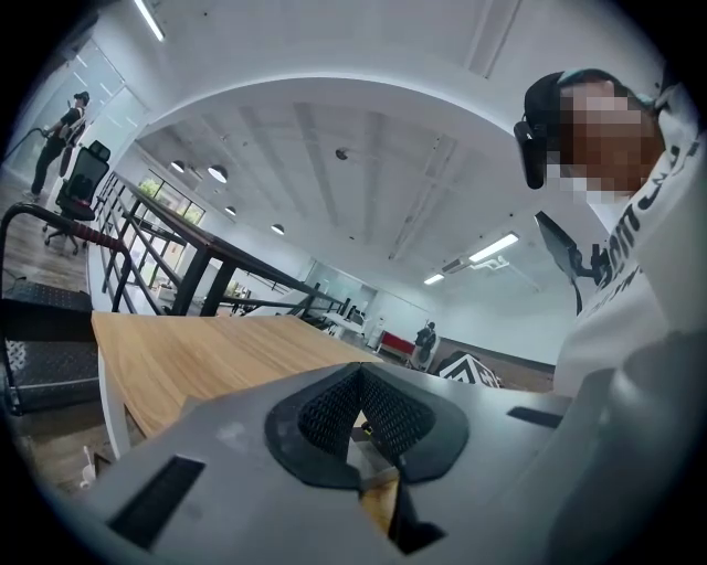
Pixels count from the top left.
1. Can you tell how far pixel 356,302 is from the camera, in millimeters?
6123 mm.
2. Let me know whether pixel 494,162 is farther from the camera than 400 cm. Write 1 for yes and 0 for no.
0
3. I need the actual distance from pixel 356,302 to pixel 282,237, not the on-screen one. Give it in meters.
4.003 m.
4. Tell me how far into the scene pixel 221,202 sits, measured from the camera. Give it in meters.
5.432 m.
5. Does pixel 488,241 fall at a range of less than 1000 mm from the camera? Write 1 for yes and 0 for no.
0
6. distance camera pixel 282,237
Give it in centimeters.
639.8 cm.
